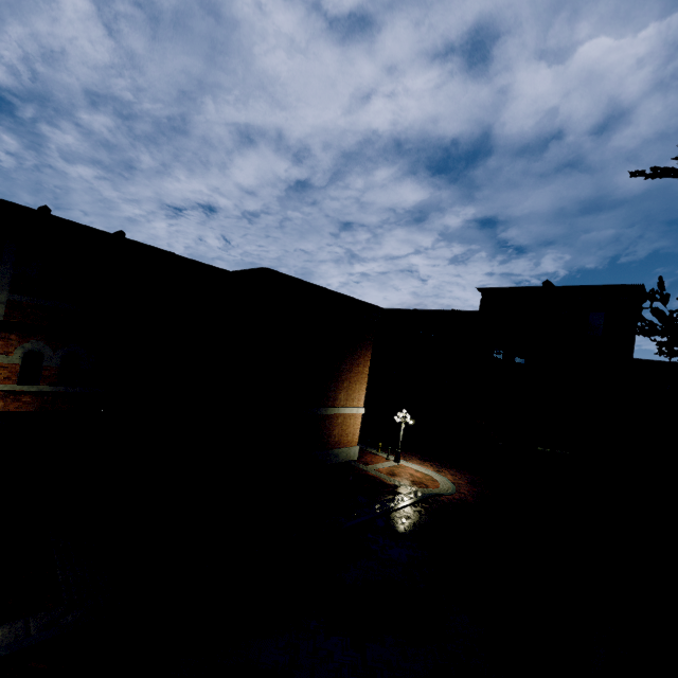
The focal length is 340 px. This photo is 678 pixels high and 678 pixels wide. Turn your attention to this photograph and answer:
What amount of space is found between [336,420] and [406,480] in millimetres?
5469

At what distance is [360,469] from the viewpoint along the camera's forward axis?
68.5 feet

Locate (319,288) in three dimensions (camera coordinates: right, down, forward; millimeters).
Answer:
(-1107, -2841, 19141)

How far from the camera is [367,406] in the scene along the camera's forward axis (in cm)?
4209

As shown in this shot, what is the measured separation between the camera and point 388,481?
773 inches

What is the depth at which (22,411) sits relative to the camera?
35.7 feet

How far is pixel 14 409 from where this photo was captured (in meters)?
10.8

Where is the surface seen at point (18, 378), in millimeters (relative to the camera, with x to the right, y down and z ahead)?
(-10302, 1277, 10898)

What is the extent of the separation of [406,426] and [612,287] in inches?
806

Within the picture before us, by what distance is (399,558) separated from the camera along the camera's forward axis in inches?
481

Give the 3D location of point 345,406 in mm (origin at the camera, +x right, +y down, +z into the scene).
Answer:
(445, 4344, 21891)

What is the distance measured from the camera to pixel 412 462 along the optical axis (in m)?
24.7

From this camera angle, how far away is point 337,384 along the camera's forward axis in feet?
69.5

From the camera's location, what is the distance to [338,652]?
8000 millimetres
